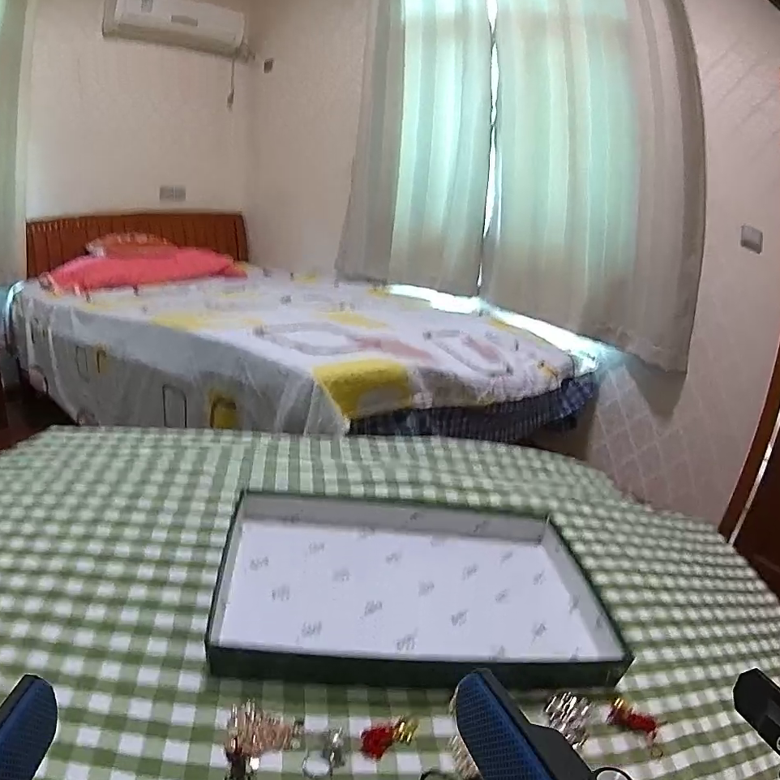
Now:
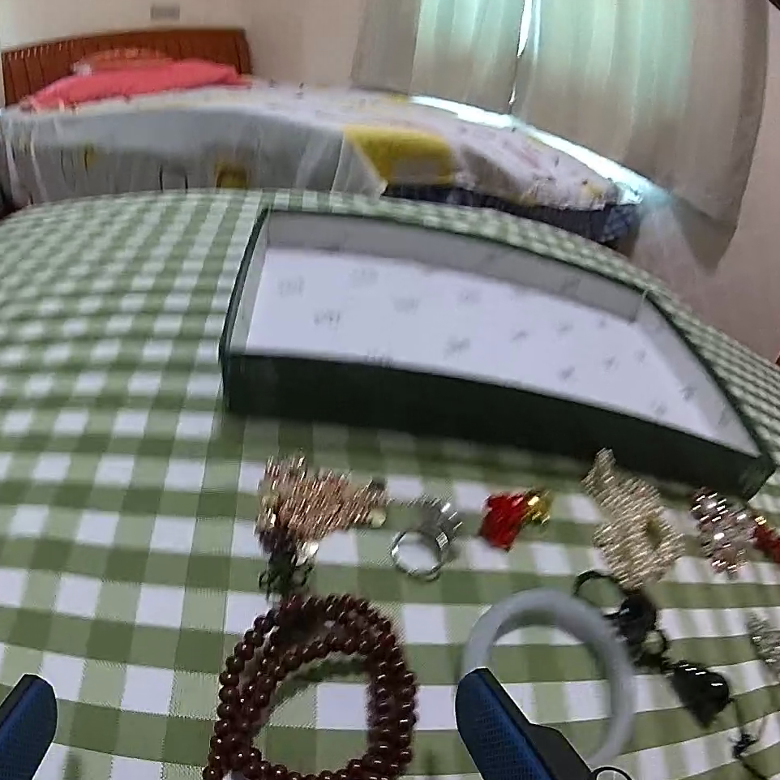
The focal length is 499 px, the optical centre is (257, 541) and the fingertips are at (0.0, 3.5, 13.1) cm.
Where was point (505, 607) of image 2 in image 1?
out of view
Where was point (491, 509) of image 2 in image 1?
[366, 737]
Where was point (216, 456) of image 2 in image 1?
[202, 703]
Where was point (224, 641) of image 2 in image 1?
out of view
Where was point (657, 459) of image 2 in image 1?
[512, 681]
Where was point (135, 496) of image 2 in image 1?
[152, 725]
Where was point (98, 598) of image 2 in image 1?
out of view
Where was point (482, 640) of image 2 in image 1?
out of view
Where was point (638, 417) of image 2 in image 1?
[487, 662]
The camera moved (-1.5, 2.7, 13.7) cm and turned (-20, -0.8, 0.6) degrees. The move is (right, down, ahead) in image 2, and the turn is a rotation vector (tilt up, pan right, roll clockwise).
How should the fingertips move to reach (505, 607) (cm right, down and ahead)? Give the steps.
Same point in image 1: out of view, so can't triangulate
Depth ≈ 15.1 cm
Right of the camera ≈ 8.3 cm
Down from the camera ≈ 2.2 cm
From the fingertips = (right, down, depth) - fingertips = (8.3, 2.2, 15.1) - (0.0, 3.5, 13.1) = (8.3, -1.3, 2.0) cm
Between the fingers? no
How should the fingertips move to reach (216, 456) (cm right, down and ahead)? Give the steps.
Same point in image 1: (202, 703)
Lens distortion: too large to triangulate
Depth ≈ 19.7 cm
Right of the camera = (x - centre x) · depth / focal length = (216 - 257) · 19.7 / 499 = -1.6 cm
Down from the camera = (y - centre y) · depth / focal length = (456 - 541) · 19.7 / 499 = -3.4 cm
From the fingertips = (right, down, depth) - fingertips = (-1.6, -3.4, 19.7) - (0.0, 3.5, 13.1) = (-1.6, -6.9, 6.6) cm
Between the fingers? no
